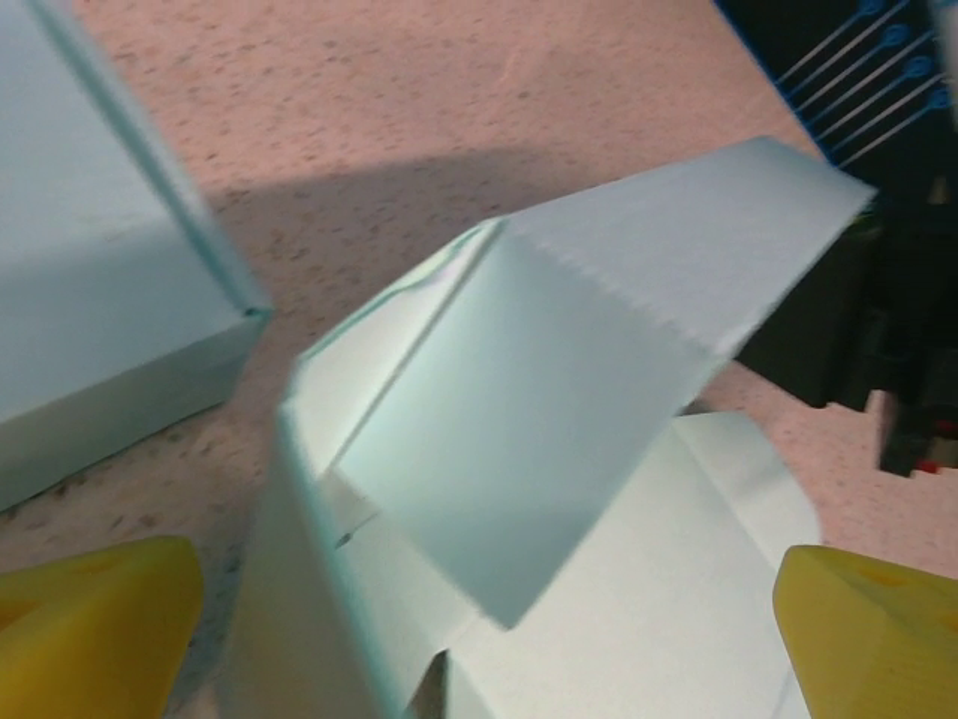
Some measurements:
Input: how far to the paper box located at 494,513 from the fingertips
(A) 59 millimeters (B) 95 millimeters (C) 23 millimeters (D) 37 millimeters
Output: C
